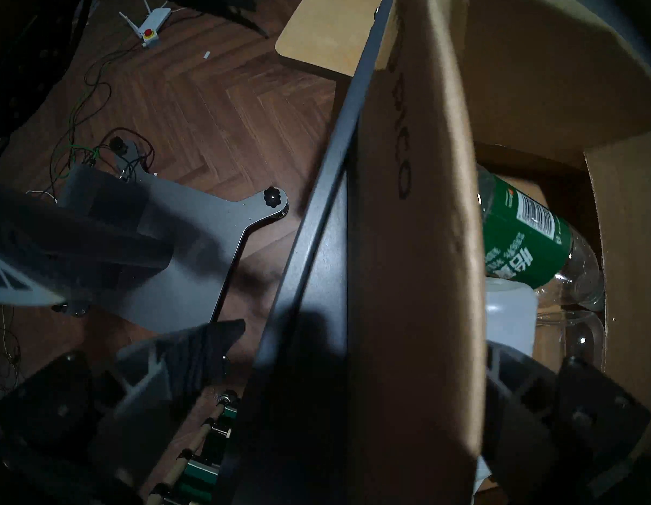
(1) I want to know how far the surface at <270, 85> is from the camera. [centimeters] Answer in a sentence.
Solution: The surface at <270, 85> has a depth from the camera of 110.8 cm.
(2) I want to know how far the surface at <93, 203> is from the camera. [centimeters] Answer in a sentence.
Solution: The surface at <93, 203> has a depth from the camera of 67.4 cm.
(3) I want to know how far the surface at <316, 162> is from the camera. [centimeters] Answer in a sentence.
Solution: The surface at <316, 162> has a depth from the camera of 108.7 cm.
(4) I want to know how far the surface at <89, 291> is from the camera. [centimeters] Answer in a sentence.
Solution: The surface at <89, 291> has a depth from the camera of 87.6 cm.
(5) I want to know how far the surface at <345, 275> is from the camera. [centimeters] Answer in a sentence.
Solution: The surface at <345, 275> has a depth from the camera of 18.9 cm.
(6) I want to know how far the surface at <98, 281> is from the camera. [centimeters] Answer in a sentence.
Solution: The surface at <98, 281> has a depth from the camera of 79.1 cm.
